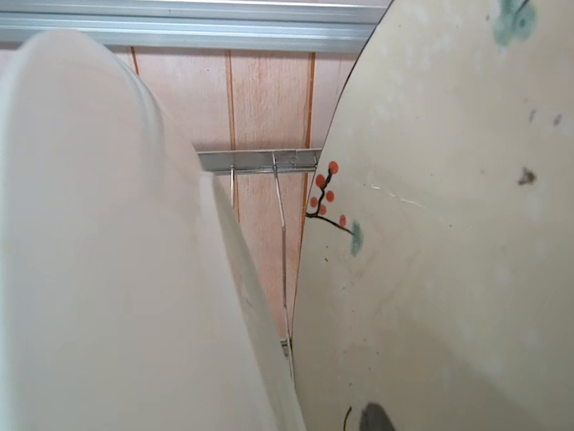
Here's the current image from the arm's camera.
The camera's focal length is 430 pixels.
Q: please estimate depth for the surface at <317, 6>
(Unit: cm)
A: 25.4 centimeters
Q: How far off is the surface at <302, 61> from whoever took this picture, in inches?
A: 12.7 inches
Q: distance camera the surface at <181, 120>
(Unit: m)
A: 0.357 meters
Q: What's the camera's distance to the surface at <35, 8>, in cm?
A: 26.1 centimeters
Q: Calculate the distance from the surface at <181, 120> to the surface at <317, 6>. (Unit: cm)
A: 15.5 centimeters
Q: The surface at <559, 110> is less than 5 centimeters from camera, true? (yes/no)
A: no
